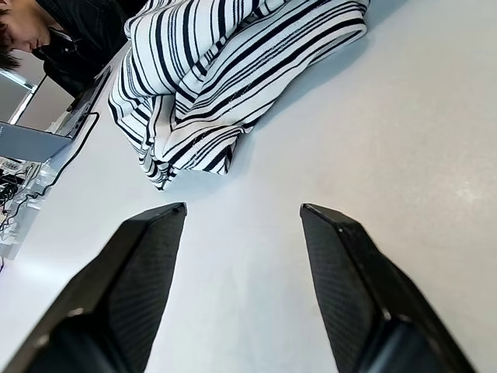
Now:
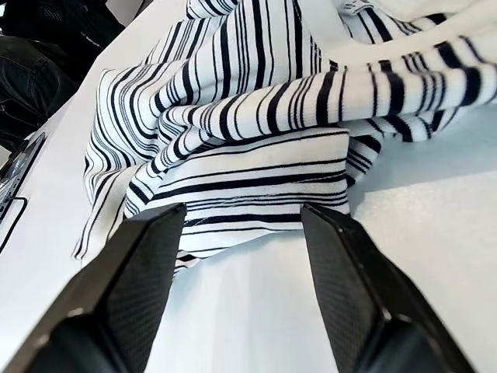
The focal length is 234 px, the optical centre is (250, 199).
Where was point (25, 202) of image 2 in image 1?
[97, 116]
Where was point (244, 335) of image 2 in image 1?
[262, 147]
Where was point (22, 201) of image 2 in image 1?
[95, 115]
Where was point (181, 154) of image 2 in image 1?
moved
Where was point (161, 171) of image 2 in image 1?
moved
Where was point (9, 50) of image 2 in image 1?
out of view
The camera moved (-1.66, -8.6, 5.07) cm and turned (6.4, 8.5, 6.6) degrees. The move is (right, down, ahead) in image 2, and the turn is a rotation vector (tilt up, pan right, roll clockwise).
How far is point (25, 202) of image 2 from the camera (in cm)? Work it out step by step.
Same point in image 1: (97, 116)
Lens distortion: small
Corrected for the turn = (97, 116) rotated by (-6.4, -8.5, -6.6) degrees = (39, 158)
Disparity in y = 158 - 202 = -44 px
Pixels from centre = 158 - 199 = -41 px
Depth = (focal length · move down - pixels from centre · move ahead) / disparity = (234 · (-8.6) - (-41) · 5.07) / (-44) = (-2012.4 - (-207.87)) / (-44) = -1804.53 / (-44) = 41.0 cm
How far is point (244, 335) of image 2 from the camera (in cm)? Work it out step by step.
Same point in image 1: (262, 147)
Lens distortion: small
Corrected for the turn = (262, 147) rotated by (-6.4, -8.5, -6.6) degrees = (223, 175)
Disparity in y = 175 - 335 = -160 px
Pixels from centre = 175 - 199 = -24 px
Depth = (focal length · move down - pixels from centre · move ahead) / disparity = (234 · (-8.6) - (-24) · 5.07) / (-160) = (-2012.4 - (-121.68)) / (-160) = -1890.72 / (-160) = 11.8 cm
